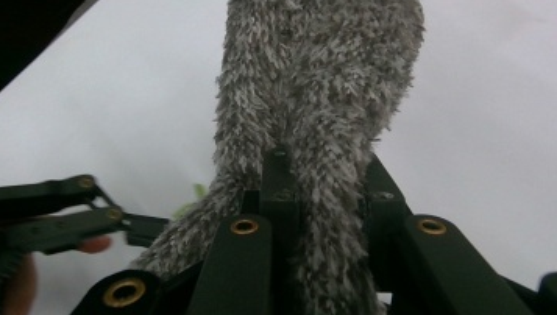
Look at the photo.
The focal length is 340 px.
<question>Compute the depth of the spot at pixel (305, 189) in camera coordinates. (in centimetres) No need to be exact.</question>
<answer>About 8cm.</answer>
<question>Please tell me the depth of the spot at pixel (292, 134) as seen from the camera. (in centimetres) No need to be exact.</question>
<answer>About 10cm.</answer>
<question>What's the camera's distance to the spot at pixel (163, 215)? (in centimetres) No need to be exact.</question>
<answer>About 28cm.</answer>
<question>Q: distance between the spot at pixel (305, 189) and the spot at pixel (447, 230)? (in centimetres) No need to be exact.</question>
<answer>About 3cm.</answer>
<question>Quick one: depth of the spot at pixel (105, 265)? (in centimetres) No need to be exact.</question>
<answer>About 28cm.</answer>
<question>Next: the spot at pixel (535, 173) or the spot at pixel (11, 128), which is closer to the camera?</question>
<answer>The spot at pixel (535, 173).</answer>
